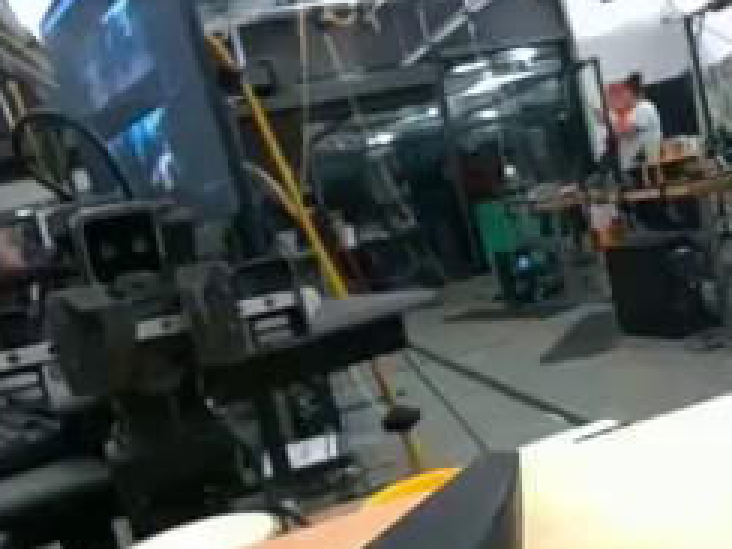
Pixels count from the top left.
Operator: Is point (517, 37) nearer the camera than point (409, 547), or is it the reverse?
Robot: point (409, 547)
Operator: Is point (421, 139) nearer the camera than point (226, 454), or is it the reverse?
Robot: point (226, 454)
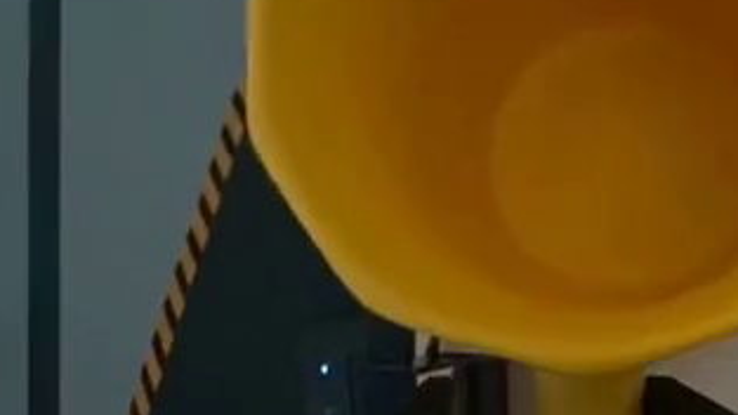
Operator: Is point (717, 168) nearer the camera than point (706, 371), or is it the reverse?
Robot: point (717, 168)
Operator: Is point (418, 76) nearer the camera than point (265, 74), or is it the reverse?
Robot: point (265, 74)
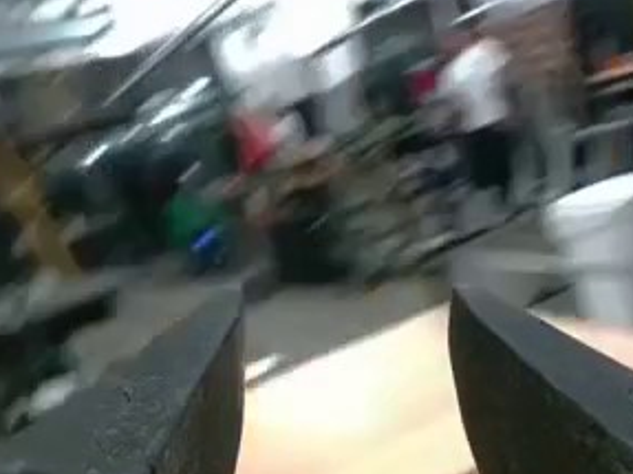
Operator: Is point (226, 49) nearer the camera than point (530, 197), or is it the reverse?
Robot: point (530, 197)
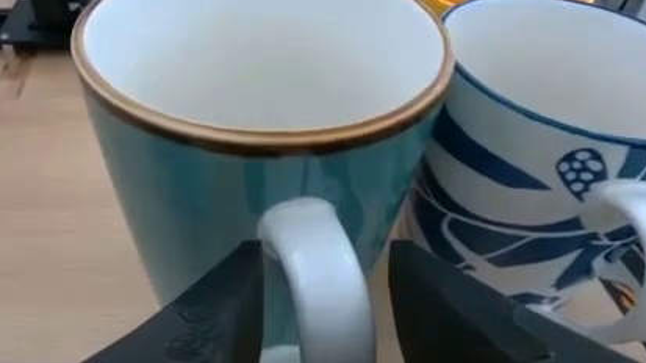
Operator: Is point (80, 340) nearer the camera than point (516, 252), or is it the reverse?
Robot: point (516, 252)
